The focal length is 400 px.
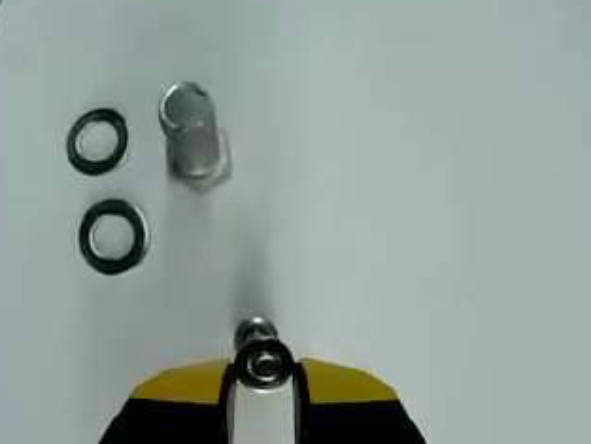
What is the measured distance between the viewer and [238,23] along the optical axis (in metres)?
0.201

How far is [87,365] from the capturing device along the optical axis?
0.547ft

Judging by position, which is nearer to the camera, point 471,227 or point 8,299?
point 8,299

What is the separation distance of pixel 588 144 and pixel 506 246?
11.8 centimetres

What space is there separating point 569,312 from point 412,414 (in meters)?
0.125

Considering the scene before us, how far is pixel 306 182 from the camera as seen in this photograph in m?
0.195

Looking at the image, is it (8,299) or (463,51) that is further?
(463,51)

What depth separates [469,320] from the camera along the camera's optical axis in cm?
19.9

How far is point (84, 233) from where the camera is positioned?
173 mm

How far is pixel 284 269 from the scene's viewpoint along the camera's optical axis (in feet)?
0.615

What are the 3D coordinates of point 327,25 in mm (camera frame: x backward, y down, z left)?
(-209, -111, -21)

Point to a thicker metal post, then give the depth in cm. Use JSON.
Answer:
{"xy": [193, 129], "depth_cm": 12.3}

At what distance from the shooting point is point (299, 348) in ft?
0.603

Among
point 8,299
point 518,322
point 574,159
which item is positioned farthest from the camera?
point 574,159

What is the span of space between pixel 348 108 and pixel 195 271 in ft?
0.371

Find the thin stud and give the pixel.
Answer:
(253, 339)

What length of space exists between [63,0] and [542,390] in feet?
1.266

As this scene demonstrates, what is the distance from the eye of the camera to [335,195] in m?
0.196

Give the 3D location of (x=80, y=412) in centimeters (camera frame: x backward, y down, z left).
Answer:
(-16.2, 9.8, 10.3)
